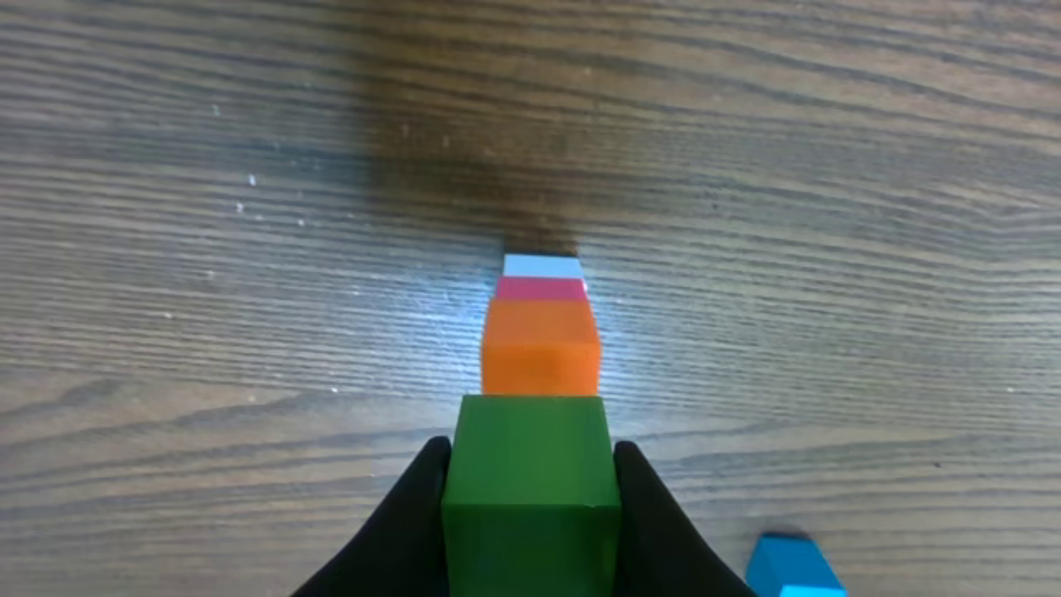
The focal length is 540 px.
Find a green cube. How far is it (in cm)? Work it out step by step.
Location: (532, 511)
Edge pixels: (443, 496), (617, 496)
Size in pixels = 617 - 443 = 174 px
Real size: about 2.5 cm
Depth = focal length * real size / size in pixels = 540 * 2.5 / 174 = 7.8 cm
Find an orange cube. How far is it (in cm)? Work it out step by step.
Location: (539, 334)
Edge pixels: (483, 346), (599, 349)
Size in pixels = sqrt((599 - 483)^2 + (349 - 346)^2) = 116 px
Real size: about 2.5 cm
Depth = focal length * real size / size in pixels = 540 * 2.5 / 116 = 11.6 cm
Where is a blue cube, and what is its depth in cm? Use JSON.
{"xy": [789, 572], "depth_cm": 21.8}
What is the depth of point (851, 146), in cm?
17.6
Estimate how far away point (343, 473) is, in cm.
22.0
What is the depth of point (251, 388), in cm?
20.6
